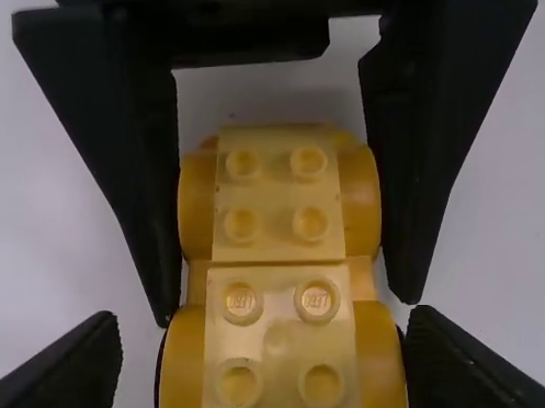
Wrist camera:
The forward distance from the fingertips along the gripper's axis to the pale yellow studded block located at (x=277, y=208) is 21mm.
